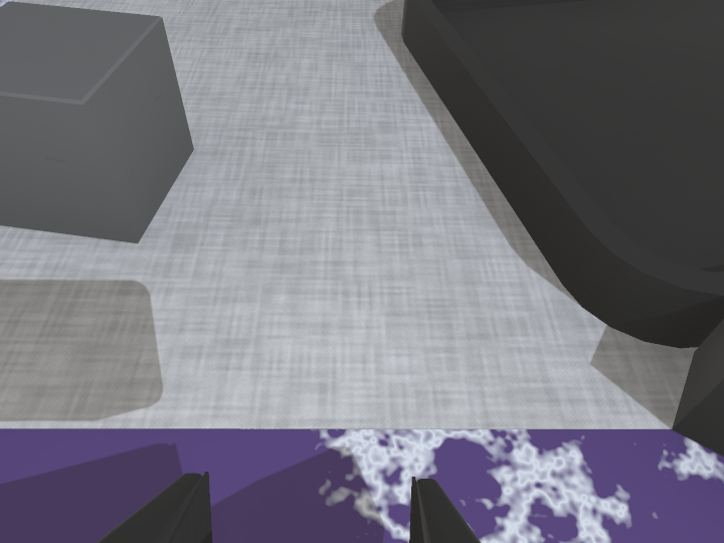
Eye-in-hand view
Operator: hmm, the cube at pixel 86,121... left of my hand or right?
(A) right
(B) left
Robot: B
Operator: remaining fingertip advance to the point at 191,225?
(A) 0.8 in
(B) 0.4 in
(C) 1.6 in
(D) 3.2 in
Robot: D
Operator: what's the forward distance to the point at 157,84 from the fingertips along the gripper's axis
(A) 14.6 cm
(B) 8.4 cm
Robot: B
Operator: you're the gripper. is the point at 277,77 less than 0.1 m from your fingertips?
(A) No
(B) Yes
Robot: A
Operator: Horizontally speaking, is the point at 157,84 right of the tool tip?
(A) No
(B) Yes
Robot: A
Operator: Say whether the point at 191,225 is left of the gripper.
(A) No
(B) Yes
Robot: B
